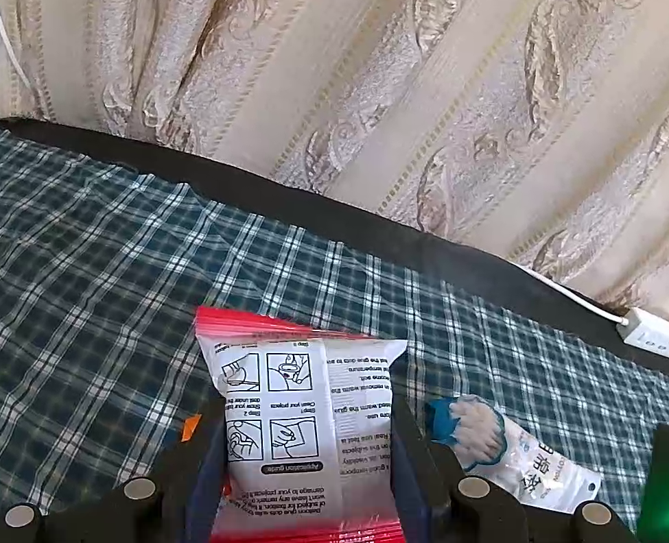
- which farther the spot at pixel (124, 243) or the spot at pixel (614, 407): the spot at pixel (614, 407)
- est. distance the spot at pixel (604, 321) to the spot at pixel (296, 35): 51 cm
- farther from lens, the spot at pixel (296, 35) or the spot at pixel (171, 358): the spot at pixel (296, 35)
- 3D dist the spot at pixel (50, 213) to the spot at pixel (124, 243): 7 cm
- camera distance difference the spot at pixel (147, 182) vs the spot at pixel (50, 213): 8 cm
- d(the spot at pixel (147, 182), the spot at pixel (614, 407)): 52 cm
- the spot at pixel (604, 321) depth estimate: 49 cm
